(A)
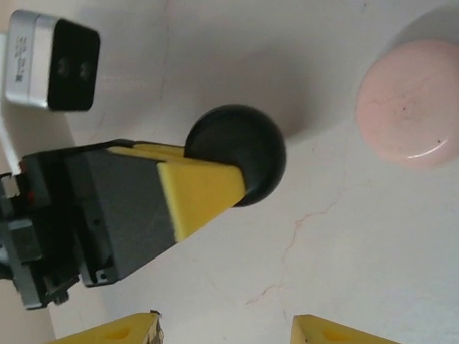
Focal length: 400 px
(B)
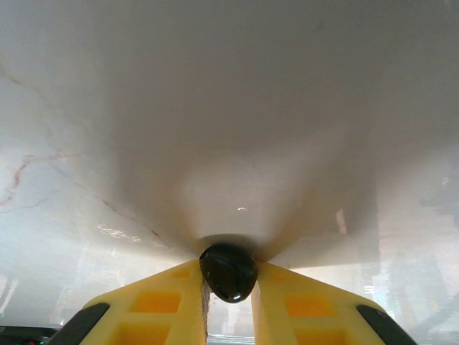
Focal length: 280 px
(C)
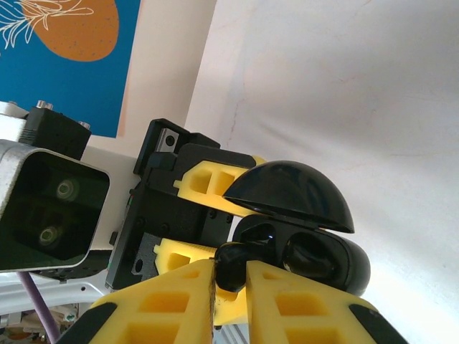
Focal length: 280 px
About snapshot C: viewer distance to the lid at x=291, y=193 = 0.08 m
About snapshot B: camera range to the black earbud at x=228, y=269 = 0.07 m
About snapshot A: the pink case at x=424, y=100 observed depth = 0.15 m
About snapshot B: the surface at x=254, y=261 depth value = 0.08 m
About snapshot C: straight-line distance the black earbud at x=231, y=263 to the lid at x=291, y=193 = 0.03 m
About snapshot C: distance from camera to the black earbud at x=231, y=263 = 0.09 m
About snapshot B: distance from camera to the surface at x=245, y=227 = 0.07 m
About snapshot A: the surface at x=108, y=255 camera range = 0.18 m
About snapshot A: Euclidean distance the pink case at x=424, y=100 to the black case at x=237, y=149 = 0.08 m
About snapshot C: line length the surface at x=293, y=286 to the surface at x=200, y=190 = 0.07 m
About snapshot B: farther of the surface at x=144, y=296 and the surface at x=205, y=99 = the surface at x=144, y=296
